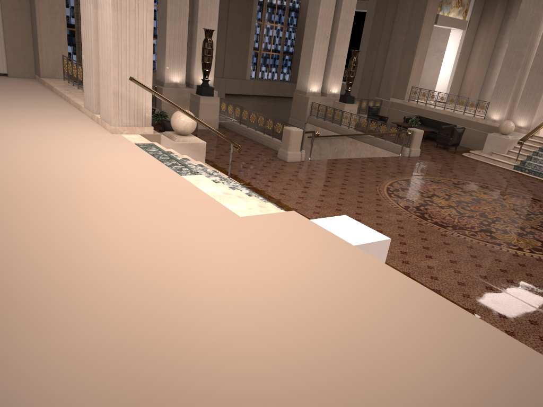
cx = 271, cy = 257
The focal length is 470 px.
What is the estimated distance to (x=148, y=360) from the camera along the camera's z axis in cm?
284

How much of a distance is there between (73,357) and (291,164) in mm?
9618

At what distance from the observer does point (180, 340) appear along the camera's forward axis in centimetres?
307

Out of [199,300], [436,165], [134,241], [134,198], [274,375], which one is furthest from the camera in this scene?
[436,165]

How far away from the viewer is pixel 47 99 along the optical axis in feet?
33.4

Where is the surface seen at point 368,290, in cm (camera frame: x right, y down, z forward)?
(85, 29, 406)

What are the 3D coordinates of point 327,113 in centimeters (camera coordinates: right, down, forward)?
(209, -531, 1730)

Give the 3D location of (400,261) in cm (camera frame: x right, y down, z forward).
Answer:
(198, 7, 715)

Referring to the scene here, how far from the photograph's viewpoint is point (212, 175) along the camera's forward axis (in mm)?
7542

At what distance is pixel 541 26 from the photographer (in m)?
15.6

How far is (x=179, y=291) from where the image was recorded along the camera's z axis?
3628mm

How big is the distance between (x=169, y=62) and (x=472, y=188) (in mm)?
9697

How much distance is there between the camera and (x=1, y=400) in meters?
2.41

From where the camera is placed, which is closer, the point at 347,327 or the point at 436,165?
the point at 347,327

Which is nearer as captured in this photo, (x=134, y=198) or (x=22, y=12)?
(x=134, y=198)

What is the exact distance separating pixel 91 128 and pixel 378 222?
542 centimetres

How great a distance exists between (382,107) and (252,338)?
19535mm

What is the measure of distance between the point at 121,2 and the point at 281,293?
603cm

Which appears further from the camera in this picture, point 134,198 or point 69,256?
point 134,198

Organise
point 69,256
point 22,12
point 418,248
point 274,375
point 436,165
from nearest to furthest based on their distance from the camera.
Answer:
point 274,375, point 69,256, point 418,248, point 22,12, point 436,165

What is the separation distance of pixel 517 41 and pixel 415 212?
10493 mm

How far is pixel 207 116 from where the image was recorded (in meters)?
14.2

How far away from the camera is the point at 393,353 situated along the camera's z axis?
10.7 feet
